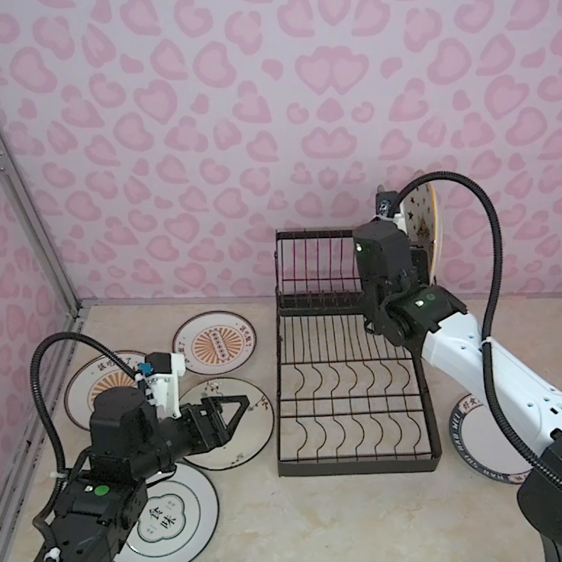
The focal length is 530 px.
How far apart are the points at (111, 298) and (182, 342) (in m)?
0.256
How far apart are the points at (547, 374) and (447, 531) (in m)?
0.418
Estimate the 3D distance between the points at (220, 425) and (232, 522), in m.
0.283
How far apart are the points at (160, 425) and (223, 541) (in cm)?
29.9
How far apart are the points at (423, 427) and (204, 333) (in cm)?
50.5
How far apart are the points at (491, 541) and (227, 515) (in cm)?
44.4
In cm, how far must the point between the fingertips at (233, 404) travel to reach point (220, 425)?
9.1
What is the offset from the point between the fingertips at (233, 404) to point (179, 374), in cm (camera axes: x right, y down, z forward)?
-6.6, -4.8, -6.4
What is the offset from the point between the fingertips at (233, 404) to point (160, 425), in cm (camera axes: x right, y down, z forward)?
-8.3, 1.7, -9.7
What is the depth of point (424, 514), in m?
0.908
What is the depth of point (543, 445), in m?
0.522
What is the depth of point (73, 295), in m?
1.240
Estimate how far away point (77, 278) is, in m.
1.214
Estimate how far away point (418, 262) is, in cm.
75.7
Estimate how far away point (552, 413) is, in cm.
53.0
